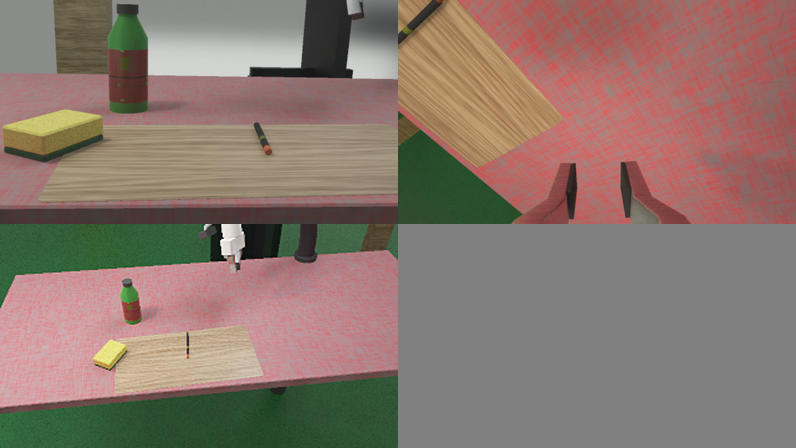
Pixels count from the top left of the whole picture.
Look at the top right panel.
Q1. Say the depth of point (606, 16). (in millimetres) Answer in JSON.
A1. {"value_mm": 213}

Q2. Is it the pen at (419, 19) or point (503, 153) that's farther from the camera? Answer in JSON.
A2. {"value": "point (503, 153)"}

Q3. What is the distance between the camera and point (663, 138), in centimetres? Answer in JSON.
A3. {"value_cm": 28.1}

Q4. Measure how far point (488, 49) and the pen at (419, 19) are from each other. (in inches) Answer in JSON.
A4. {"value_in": 3.1}

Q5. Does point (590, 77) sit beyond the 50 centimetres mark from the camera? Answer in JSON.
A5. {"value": false}

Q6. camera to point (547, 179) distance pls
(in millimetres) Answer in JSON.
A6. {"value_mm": 376}

